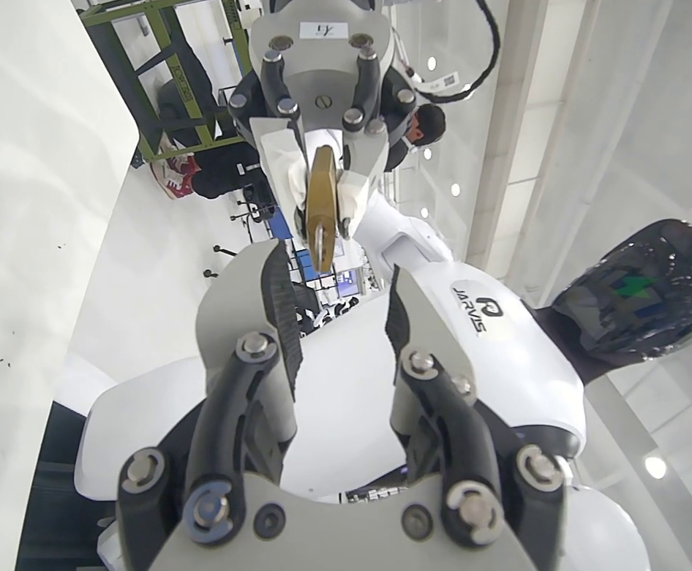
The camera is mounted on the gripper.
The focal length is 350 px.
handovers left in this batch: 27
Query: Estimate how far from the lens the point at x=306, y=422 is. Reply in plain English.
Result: The point at x=306, y=422 appears at a camera distance of 0.4 meters.
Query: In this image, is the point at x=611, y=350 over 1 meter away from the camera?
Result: Nope.
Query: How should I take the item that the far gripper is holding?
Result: Close gently on its free end before the other gripper releases
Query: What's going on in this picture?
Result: A white humanoid robot is seen from its wrist camera, with an open gripper in front and its other gripper holding a small brass-coloured object, in a bright indoor workspace.
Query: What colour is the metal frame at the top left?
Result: Olive green
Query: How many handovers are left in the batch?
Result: 27 handovers
